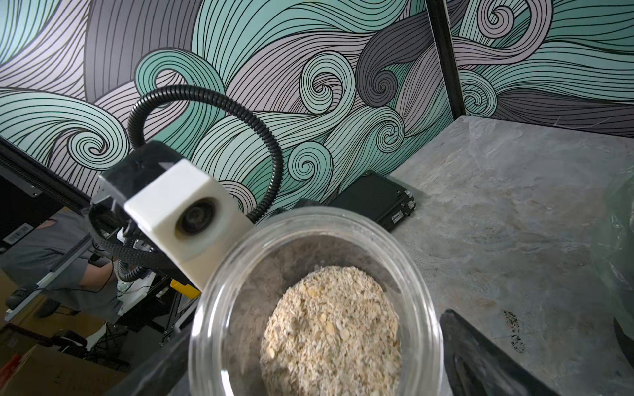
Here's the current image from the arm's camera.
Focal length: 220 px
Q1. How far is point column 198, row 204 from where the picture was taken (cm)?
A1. Roughly 9.6 centimetres.

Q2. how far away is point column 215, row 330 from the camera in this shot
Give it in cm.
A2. Roughly 7.8 centimetres.

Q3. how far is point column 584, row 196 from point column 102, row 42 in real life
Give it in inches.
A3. Roughly 39.2 inches.

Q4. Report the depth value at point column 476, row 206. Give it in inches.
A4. Roughly 20.2 inches.

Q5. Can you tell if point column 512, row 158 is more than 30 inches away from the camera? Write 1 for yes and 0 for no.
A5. 0

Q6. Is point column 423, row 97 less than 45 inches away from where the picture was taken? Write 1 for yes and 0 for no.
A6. 1

